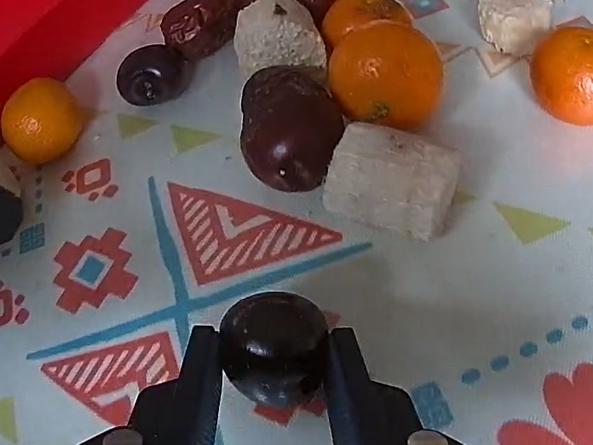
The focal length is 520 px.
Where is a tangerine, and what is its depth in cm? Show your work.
Pixel: (385, 73)
Opposite edges: (329, 60), (442, 84)
Apparent span = sqrt((442 - 329)^2 + (84 - 60)^2) = 116 px
Physical span: about 3.6 cm
Distance from the camera = focal length * physical span / apparent span = 520 * 3.6 / 116 = 16.1 cm
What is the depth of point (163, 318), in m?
0.15
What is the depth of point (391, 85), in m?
0.15
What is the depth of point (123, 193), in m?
0.19
